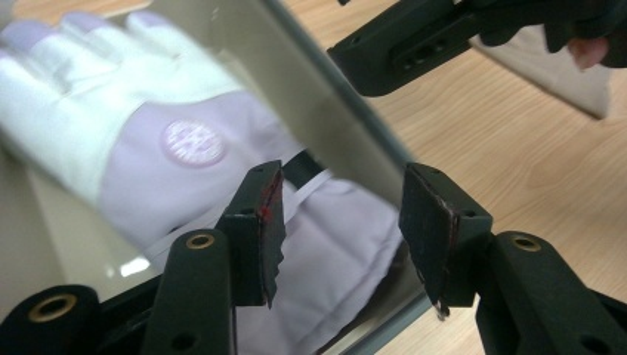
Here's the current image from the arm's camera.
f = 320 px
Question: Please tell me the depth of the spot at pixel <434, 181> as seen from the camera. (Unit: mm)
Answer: 88mm

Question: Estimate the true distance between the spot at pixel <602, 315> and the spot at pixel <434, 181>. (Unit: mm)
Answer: 45mm

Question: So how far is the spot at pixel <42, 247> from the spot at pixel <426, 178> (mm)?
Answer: 221mm

